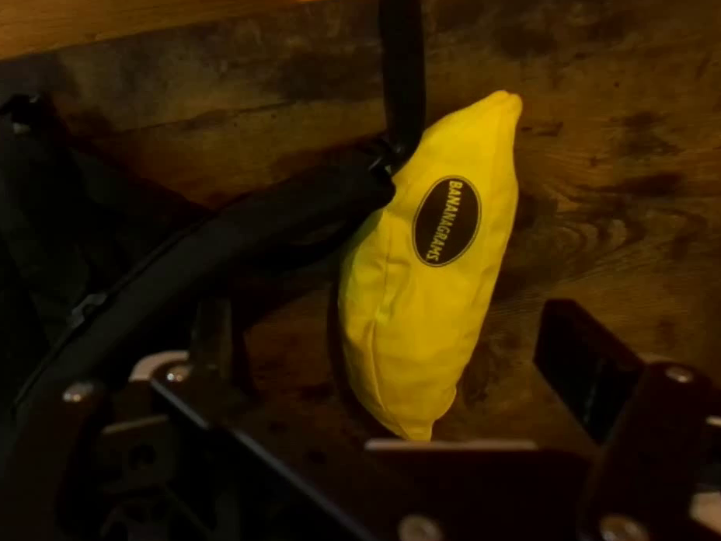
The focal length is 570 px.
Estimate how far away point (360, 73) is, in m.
0.315
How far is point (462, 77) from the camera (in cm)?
31.2
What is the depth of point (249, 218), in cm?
26.5
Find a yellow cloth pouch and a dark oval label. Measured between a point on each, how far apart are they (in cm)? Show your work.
Yellow cloth pouch: pixel (423, 256), depth ≈ 30.0 cm
Dark oval label: pixel (448, 215), depth ≈ 29.3 cm
Offset across the image ≈ 2.4 cm
Depth offset = 30.0 − 29.3 = 0.7 cm
Distance = √(offset across the image² + depth offset²) = √(2.4² + 0.7²) = 2.5 cm
